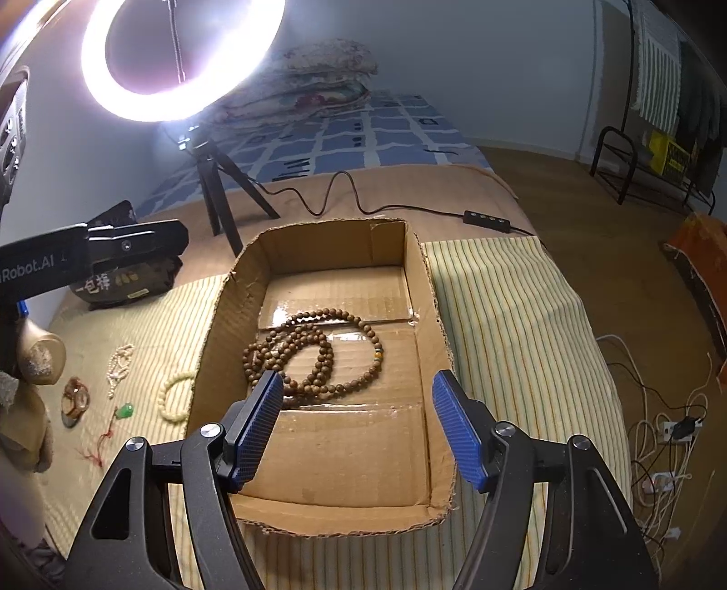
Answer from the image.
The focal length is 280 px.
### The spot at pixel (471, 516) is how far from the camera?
The spot at pixel (471, 516) sits 14.7 cm from the camera.

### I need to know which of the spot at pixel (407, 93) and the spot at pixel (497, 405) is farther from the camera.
Comparing the spot at pixel (407, 93) with the spot at pixel (497, 405), the object at greater depth is the spot at pixel (407, 93).

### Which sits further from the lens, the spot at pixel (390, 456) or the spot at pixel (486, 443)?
Comparing the spot at pixel (486, 443) with the spot at pixel (390, 456), the object at greater depth is the spot at pixel (390, 456).

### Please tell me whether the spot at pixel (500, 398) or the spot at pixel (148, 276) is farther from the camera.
When the spot at pixel (500, 398) and the spot at pixel (148, 276) are compared by camera distance, the farther is the spot at pixel (148, 276).

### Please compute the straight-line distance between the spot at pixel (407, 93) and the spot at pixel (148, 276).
The spot at pixel (407, 93) and the spot at pixel (148, 276) sit about 147.1 cm from each other.

